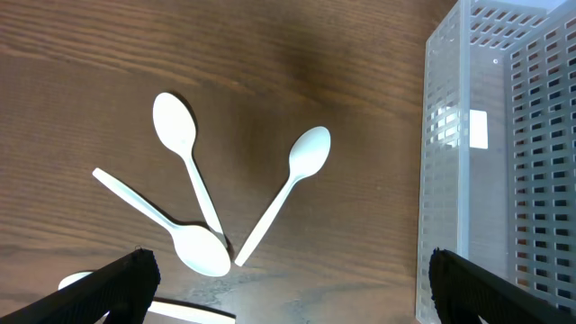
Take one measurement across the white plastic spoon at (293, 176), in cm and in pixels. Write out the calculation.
Physical size ≈ 16.8 cm
Opposite edges: (236, 263), (325, 129)
Size in the image = √((325 − 236)² + (263 − 129)²) = 161 px
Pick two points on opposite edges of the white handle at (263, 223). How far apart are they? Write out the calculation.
Physical size ≈ 10.3 cm
Opposite edges: (237, 264), (294, 179)
Size in the image = √((294 − 237)² + (264 − 179)²) = 102 px
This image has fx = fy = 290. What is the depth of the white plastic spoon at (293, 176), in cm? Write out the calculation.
Distance = focal length × physical size ÷ size in the image = 290 × 16.8 ÷ 161 = 30.3 cm
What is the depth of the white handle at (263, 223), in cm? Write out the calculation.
Distance = focal length × physical size ÷ size in the image = 290 × 10.3 ÷ 102 = 29.3 cm
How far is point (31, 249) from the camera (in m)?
0.28
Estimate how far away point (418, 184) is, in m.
0.32
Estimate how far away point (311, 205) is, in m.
0.31
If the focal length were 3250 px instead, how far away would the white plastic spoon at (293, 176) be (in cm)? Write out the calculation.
Distance = focal length × physical size ÷ size in the image = 3250 × 16.8 ÷ 161 = 339.1 cm
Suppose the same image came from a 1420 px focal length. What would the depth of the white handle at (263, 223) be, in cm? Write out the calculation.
Distance = focal length × physical size ÷ size in the image = 1420 × 10.3 ÷ 102 = 143.4 cm
